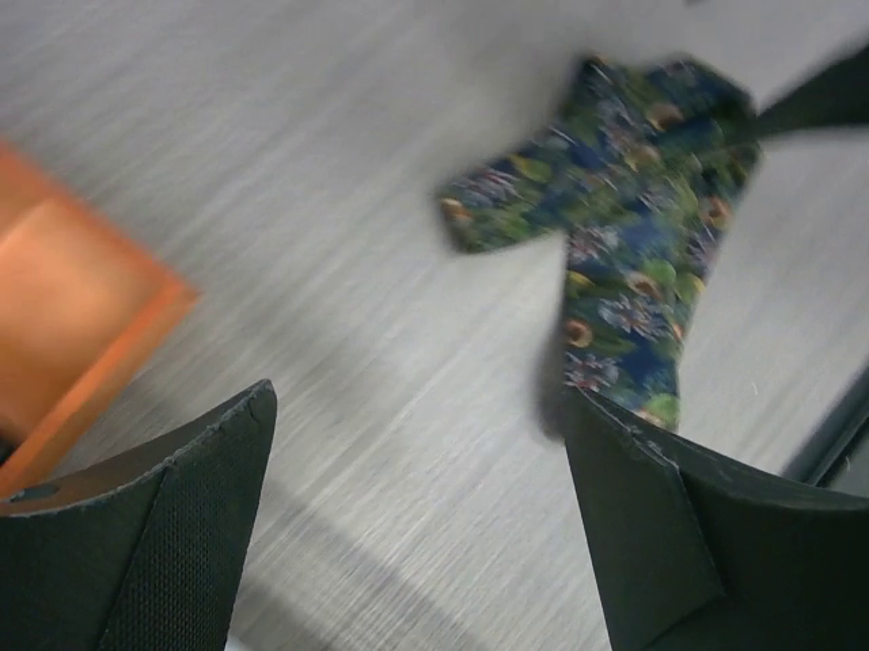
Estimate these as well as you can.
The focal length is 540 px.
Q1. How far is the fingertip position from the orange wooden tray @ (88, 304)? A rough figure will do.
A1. Approximately 21 centimetres.

